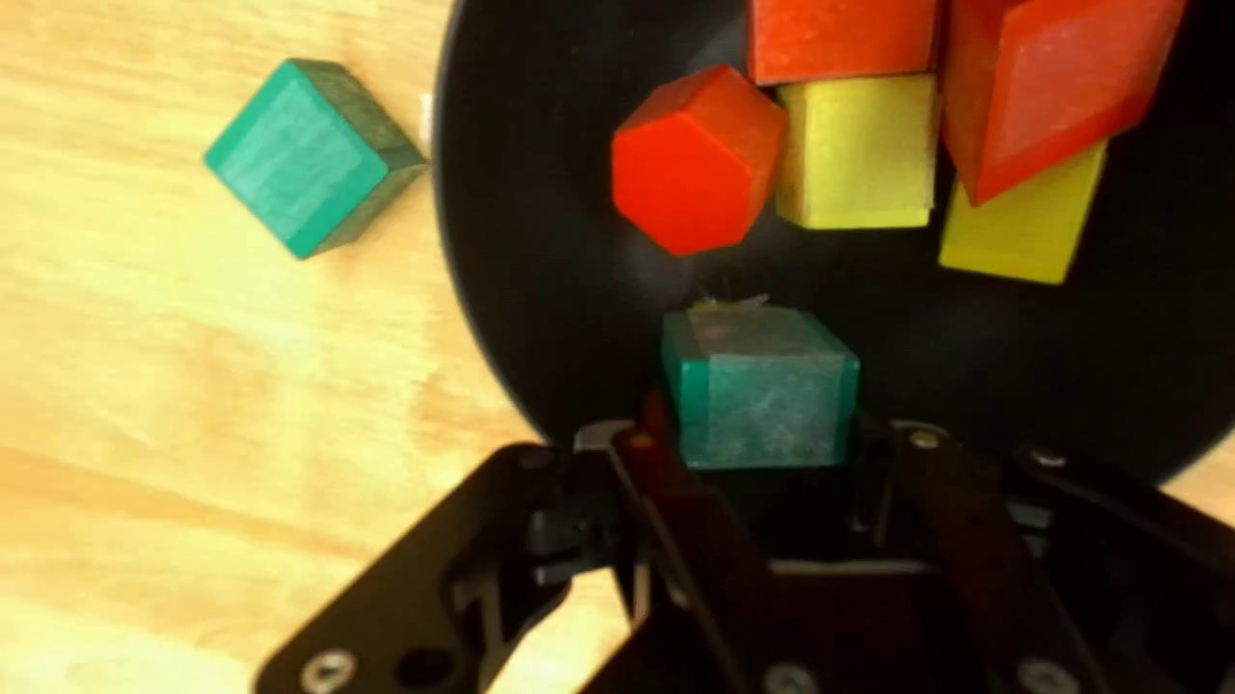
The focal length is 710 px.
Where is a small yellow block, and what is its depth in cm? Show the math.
Pixel: (864, 119)
Edges: (785, 151), (936, 151)
Size in pixels = 936 - 785 = 151 px
True size ≈ 3.3 cm
Distance from the camera = focal length × true size / size in pixels = 710 × 3.3 / 151 = 15.5 cm
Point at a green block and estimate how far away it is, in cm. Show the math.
Pixel: (315, 157)
Edges: (254, 215), (372, 97)
Size in pixels = √((372 - 254)² + (215 - 97)²) = 167 px
True size ≈ 4.6 cm
Distance from the camera = focal length × true size / size in pixels = 710 × 4.6 / 167 = 19.6 cm
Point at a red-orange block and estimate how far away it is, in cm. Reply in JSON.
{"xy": [1053, 61], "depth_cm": 12.8}
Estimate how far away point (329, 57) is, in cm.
20.5
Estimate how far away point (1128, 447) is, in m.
0.149
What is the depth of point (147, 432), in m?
0.262
